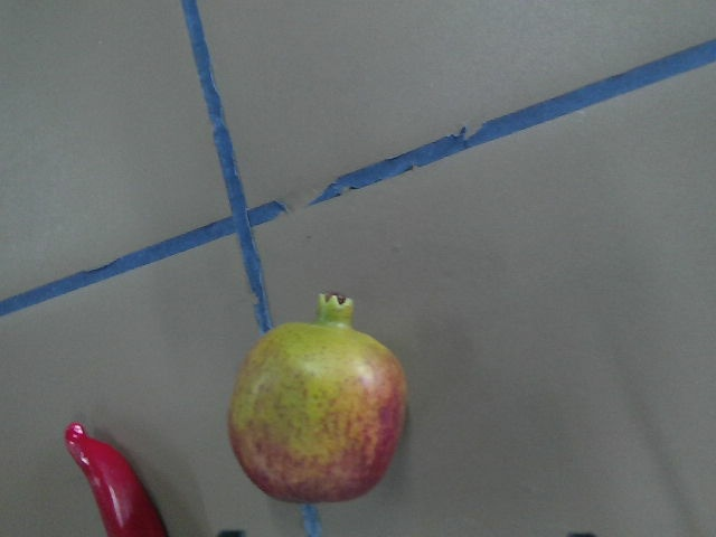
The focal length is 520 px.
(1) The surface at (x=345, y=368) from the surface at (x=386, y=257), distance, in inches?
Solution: 3.2 in.
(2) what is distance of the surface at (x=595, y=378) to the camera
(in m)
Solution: 0.233 m.
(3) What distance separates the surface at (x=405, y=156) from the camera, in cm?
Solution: 27.0 cm.
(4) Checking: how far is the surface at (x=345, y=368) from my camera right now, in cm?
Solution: 20.3 cm.
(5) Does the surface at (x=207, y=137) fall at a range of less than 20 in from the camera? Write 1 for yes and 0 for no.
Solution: 1
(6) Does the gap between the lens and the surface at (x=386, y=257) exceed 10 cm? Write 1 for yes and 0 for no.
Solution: 1
